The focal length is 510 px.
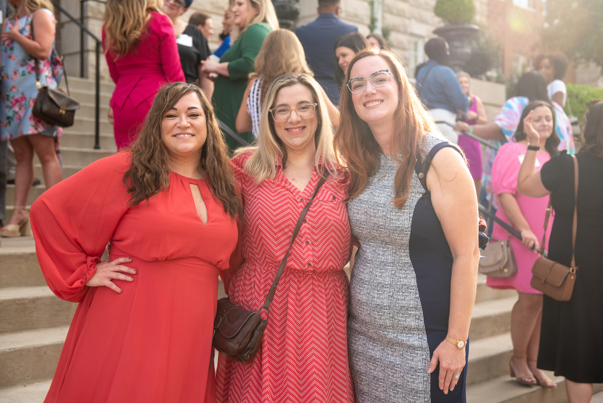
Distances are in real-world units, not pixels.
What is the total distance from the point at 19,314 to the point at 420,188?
264 cm

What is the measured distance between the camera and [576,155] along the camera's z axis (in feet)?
10.9

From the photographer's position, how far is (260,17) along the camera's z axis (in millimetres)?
4445

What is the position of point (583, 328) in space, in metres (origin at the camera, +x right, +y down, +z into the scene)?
(1.82, 0.82, 3.27)

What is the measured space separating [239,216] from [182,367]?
774 millimetres

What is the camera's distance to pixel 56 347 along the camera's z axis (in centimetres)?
310

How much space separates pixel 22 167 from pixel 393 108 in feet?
11.1

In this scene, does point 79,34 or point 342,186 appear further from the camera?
point 79,34

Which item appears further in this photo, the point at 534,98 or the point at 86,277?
the point at 534,98

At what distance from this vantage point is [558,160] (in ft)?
11.0

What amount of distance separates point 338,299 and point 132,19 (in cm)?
260

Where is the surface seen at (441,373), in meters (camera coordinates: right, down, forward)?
(0.62, 0.76, 2.26)

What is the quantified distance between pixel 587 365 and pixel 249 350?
2.28 m

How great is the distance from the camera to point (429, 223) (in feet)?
7.48

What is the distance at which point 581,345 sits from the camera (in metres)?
3.26

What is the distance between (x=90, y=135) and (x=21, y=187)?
224 centimetres

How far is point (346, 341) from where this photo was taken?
258cm

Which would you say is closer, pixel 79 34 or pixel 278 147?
pixel 278 147

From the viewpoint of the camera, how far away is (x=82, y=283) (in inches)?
90.6

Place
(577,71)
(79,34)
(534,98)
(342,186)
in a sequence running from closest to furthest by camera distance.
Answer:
(342,186), (534,98), (79,34), (577,71)

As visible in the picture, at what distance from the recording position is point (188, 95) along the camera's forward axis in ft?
8.32

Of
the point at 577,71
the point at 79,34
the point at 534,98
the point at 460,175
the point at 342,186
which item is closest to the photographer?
the point at 460,175

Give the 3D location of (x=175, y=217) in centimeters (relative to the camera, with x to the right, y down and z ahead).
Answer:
(-57, 7, 230)
